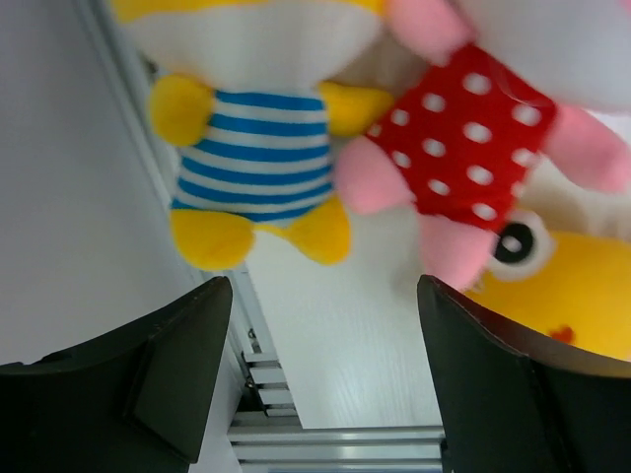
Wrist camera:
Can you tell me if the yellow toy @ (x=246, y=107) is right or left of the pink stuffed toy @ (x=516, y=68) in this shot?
left
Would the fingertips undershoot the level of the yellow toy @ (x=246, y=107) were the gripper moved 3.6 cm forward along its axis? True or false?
true
